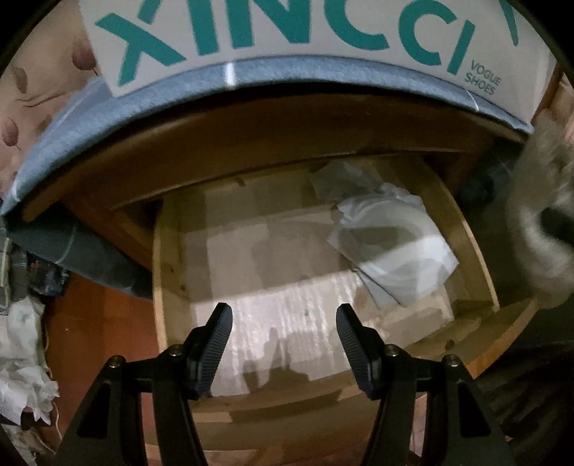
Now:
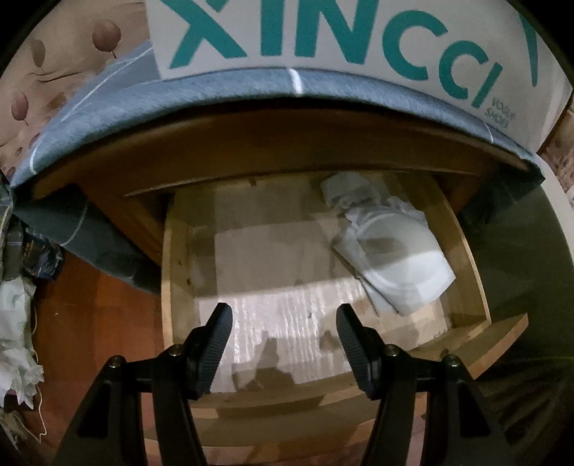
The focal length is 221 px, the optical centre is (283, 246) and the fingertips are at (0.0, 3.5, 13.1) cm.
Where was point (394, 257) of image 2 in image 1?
[392, 246]
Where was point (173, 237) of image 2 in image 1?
[163, 245]
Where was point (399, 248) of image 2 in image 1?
[395, 236]
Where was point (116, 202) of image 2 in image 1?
[102, 217]
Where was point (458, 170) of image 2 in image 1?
[449, 149]
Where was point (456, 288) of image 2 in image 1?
[460, 274]
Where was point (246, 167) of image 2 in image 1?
[221, 169]
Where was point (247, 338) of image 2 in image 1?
[244, 341]
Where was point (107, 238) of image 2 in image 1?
[99, 252]
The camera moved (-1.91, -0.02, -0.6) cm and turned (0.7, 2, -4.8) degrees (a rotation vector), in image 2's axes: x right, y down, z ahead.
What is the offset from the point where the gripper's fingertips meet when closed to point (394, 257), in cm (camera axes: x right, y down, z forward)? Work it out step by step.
In image 1: (392, 246)
Lens distortion: too large to triangulate
Depth ≈ 25.2 cm
Right of the camera ≈ 14.0 cm
Down from the camera ≈ 1.4 cm
Offset = (right, down, depth) - fingertips = (14.0, 1.4, 25.2) - (0.0, 3.5, 13.1) = (14.0, -2.1, 12.1) cm
Would closing now pinch that exact spot? no
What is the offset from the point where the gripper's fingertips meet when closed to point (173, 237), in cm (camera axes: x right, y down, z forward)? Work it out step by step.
In image 1: (163, 245)
Lens distortion: too large to triangulate
Depth ≈ 21.0 cm
Right of the camera ≈ -11.4 cm
Down from the camera ≈ -1.0 cm
Offset = (right, down, depth) - fingertips = (-11.4, -1.0, 21.0) - (0.0, 3.5, 13.1) = (-11.4, -4.5, 7.9) cm
Would closing now pinch that exact spot? no
